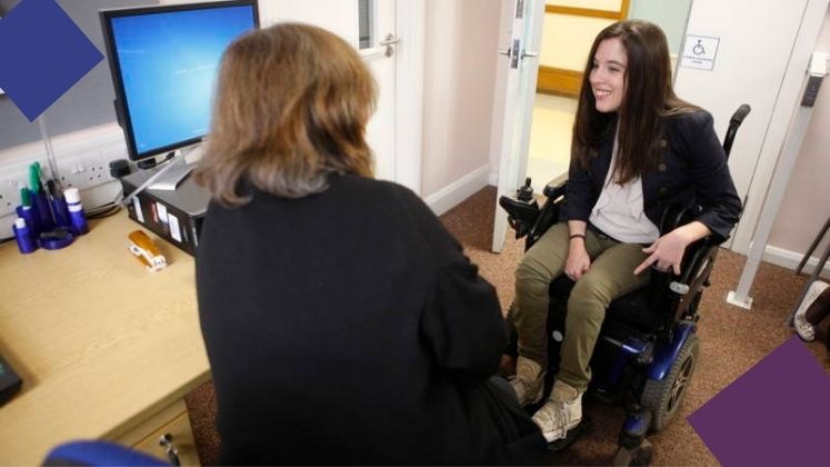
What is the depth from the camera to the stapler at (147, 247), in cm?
126.3
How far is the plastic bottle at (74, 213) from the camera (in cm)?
134.4
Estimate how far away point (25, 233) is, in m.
1.271
